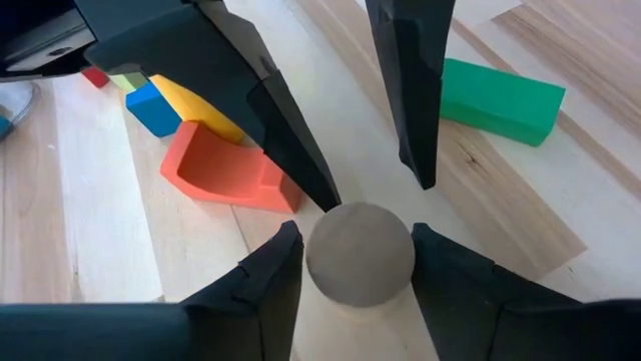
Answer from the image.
planar fingertip move to the blue block located at 153,108: Left 10.3 centimeters, then up 3.4 centimeters.
jaw tip to the orange-red arch block located at 225,173 distance: 8.1 centimeters.
fingertip line-up move for the green bar located at 498,99: Right 7.6 centimeters, then up 4.0 centimeters.
